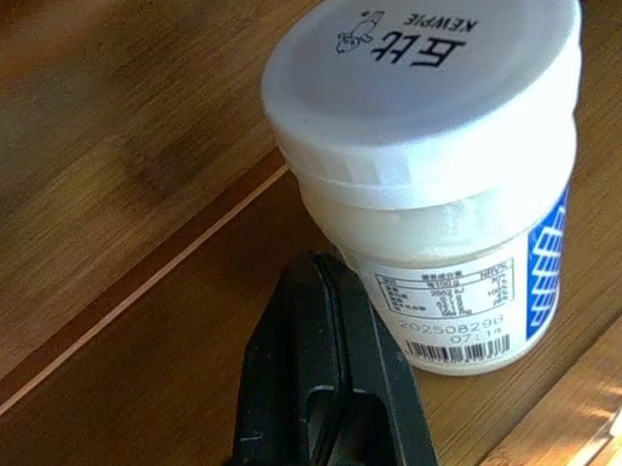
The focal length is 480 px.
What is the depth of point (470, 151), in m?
0.071
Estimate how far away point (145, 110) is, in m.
0.187
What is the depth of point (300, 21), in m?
0.097
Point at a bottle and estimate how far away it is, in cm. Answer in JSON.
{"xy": [420, 96], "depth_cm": 7.5}
